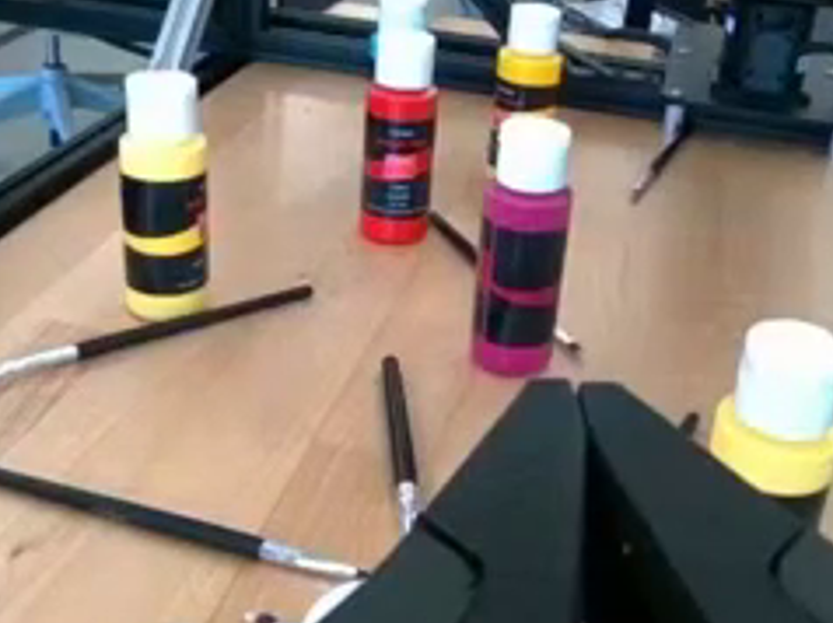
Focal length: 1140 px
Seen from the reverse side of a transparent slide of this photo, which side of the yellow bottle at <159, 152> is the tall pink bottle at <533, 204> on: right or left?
left
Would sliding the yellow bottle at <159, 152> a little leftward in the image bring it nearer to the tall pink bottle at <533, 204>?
no
